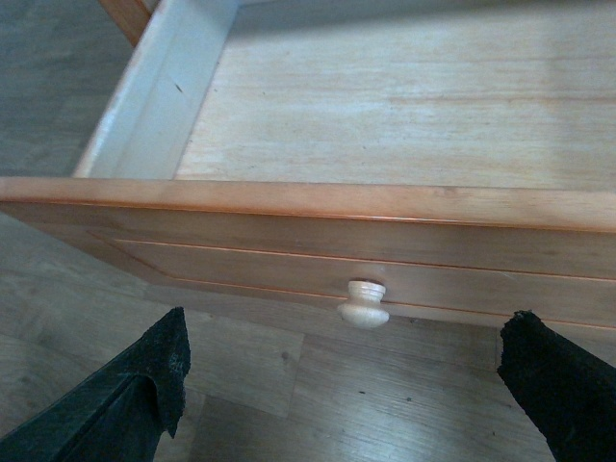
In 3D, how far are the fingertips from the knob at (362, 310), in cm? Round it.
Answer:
8
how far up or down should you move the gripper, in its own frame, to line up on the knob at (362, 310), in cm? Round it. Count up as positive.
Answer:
-5
